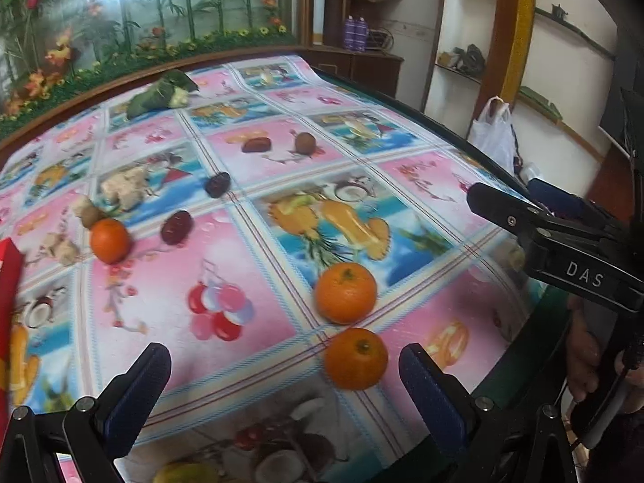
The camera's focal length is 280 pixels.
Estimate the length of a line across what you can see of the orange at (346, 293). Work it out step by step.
Actual size ≈ 3.4 cm
Opposite edges: (314, 293), (376, 293)
Size in pixels = 376 - 314 = 62 px
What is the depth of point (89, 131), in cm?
38.0
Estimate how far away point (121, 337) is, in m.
0.145
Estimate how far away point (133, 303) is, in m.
0.160
